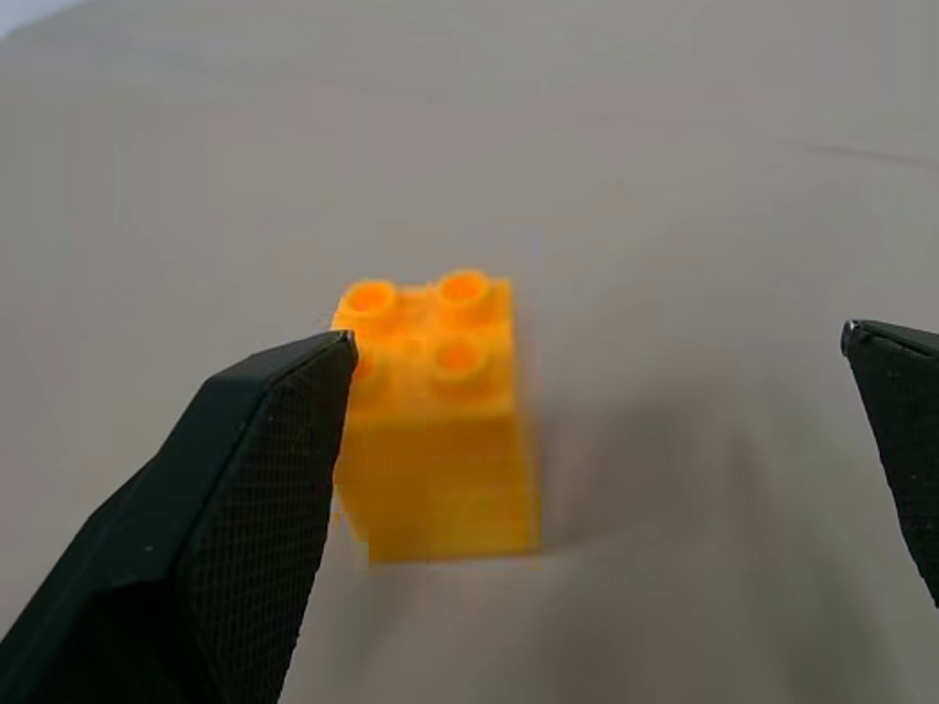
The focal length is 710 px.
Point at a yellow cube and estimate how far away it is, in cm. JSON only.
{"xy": [436, 413], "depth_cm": 10.6}
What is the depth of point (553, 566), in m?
0.128
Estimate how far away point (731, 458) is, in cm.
14.0
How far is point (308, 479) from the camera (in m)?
0.083
